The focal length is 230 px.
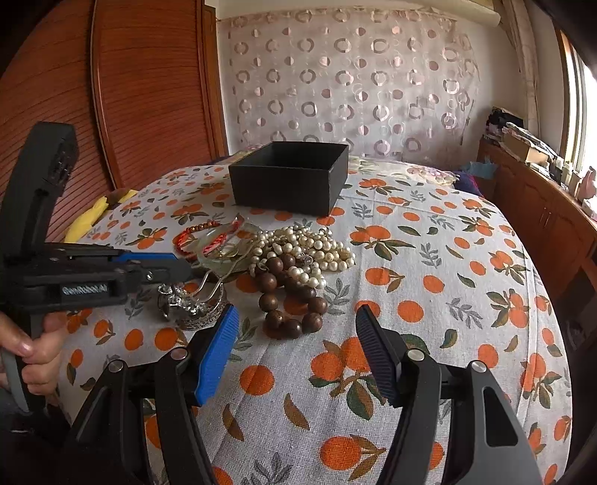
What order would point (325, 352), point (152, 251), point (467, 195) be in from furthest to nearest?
point (467, 195) > point (152, 251) > point (325, 352)

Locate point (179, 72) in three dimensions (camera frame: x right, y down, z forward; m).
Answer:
(-0.609, -0.926, 0.797)

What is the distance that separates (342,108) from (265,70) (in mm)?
800

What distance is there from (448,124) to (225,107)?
211.5 centimetres

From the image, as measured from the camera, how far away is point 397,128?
164.9cm

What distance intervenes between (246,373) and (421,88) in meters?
2.142

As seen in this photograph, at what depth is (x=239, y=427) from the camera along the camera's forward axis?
9.8 centimetres

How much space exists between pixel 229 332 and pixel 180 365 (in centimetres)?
3.7

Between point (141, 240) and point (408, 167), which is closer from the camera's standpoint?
point (141, 240)

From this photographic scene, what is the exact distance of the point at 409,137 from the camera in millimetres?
1659

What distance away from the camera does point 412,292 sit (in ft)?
0.550

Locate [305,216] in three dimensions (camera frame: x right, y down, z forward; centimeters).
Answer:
(0.9, -4.0, 26.2)

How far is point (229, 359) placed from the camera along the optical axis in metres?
0.134

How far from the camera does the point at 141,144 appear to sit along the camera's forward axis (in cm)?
76.0

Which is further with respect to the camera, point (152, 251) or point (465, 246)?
point (152, 251)

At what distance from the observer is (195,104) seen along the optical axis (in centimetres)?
100.4

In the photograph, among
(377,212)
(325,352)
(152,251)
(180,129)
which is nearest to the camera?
(325,352)

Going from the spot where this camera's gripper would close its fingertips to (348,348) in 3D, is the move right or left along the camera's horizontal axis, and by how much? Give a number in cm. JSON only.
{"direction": "right", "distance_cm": 3.2}

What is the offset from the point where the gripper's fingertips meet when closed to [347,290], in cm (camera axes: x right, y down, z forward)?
(3.8, -0.7, 4.6)

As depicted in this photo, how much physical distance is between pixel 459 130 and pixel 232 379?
2230mm

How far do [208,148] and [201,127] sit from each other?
153 mm

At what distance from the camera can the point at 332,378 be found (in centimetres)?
12.1

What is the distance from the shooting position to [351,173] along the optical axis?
1.183ft

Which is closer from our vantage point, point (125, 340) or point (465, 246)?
point (125, 340)

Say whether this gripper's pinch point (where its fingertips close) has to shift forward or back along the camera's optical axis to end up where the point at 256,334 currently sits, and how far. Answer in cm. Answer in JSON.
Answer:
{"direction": "forward", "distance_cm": 1.9}

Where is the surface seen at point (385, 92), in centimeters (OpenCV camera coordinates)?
(73.4, -132.8, 148.1)

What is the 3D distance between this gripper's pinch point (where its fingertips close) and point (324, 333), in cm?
3.1
